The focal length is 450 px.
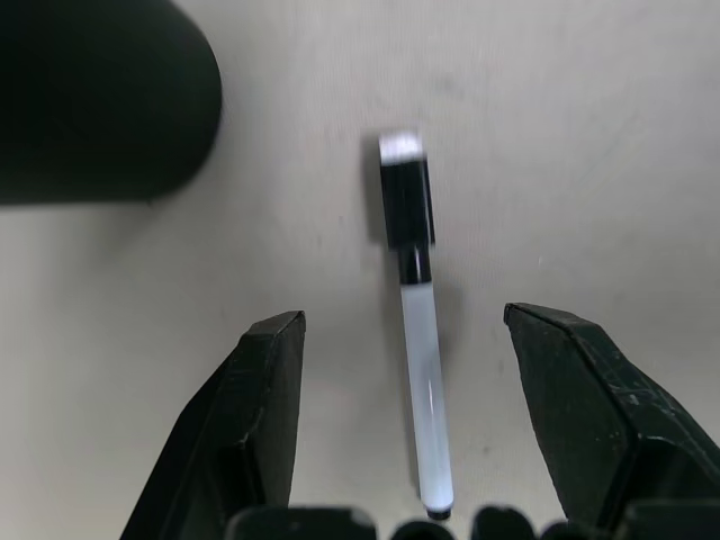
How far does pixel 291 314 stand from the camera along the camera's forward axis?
114 millimetres

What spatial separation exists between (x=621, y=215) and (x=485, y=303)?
41 millimetres

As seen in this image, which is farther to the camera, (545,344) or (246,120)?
(246,120)

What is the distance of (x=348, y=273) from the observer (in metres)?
0.127

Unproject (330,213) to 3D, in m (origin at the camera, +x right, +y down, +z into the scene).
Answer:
(-0.008, -0.018, 0.125)

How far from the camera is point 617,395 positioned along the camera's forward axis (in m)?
0.064

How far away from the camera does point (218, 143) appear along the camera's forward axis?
12.7cm

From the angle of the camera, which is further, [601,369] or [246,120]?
[246,120]

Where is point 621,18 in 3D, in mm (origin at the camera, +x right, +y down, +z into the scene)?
(63, -63, 106)

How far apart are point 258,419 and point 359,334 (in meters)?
0.066

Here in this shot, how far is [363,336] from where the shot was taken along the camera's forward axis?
12.9 cm

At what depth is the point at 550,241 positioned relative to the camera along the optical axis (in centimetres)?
11.7

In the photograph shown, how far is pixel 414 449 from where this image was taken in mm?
132

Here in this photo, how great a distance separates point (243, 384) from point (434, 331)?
6.3 centimetres

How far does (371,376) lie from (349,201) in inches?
2.00

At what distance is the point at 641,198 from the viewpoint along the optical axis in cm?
11.2

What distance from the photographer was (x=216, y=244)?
0.132m

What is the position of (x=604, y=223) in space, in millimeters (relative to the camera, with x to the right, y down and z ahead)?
(64, -14, 114)

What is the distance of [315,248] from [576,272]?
0.071 m

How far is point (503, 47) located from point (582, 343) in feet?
0.257
